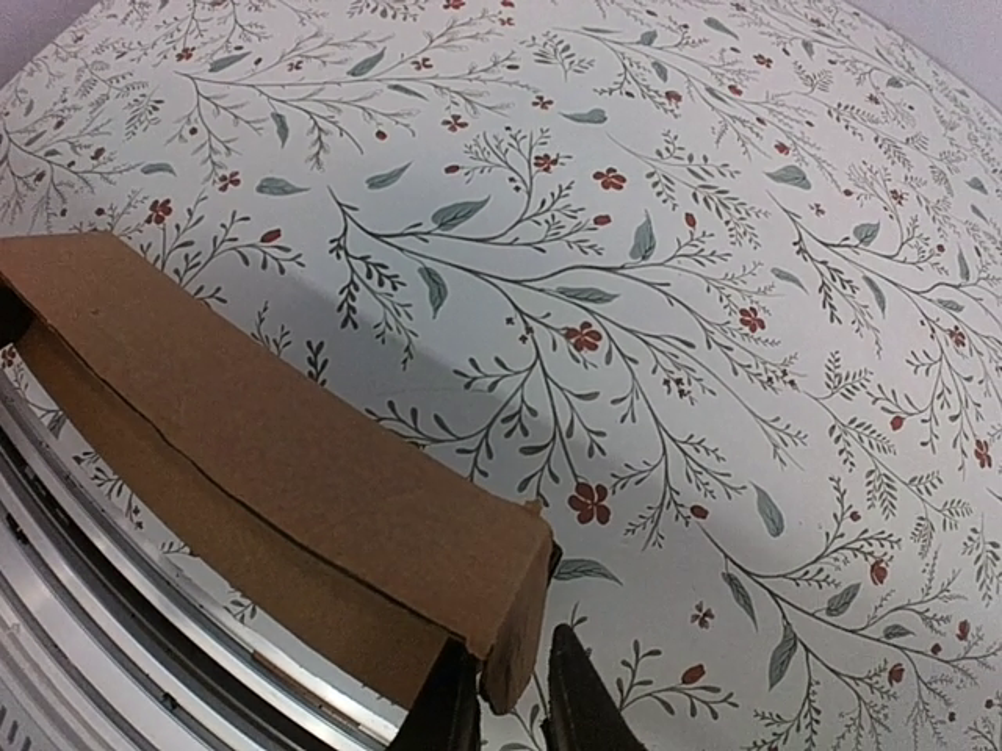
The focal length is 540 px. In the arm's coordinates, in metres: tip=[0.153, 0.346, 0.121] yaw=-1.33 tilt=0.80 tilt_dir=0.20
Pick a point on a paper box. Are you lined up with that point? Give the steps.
Paper box: pixel (266, 423)
Where the gripper would land if it went straight down: (499, 606)
Offset right in the picture ≈ -0.056 m
Offset up in the picture ≈ 0.048 m
Picture right, in the arm's axes = (cos(yaw), sin(yaw)) = (cos(-1.33), sin(-1.33)) = (0.238, -0.971)
Picture up, in the arm's axes = (-sin(yaw), cos(yaw)) = (0.971, 0.238)
Move = offset right × picture right + offset up × picture up = -0.056 × (0.238, -0.971) + 0.048 × (0.971, 0.238) = (0.033, 0.066) m
Target = tip + move = (0.153, 0.346) + (0.033, 0.066) = (0.186, 0.412) m
Distance to move = √(0.033² + 0.066²) = 0.074 m
Lined up (within 0.02 m)? 0.074 ≥ 0.02, so no
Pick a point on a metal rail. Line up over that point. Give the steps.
Metal rail: pixel (94, 626)
Where the gripper would land if it went straight down: (499, 606)
Offset right in the picture ≈ -0.190 m
Offset up in the picture ≈ -0.027 m
Picture right, in the arm's axes = (cos(yaw), sin(yaw)) = (cos(-1.33), sin(-1.33)) = (0.238, -0.971)
Picture up, in the arm's axes = (-sin(yaw), cos(yaw)) = (0.971, 0.238)
Move = offset right × picture right + offset up × picture up = -0.190 × (0.238, -0.971) + (-0.027) × (0.971, 0.238) = (-0.071, 0.178) m
Target = tip + move = (0.153, 0.346) + (-0.071, 0.178) = (0.082, 0.524) m
Distance to move = √((-0.071)² + 0.178²) = 0.192 m
Lined up to begin with (within 0.02 m)? 0.192 ≥ 0.02, so no
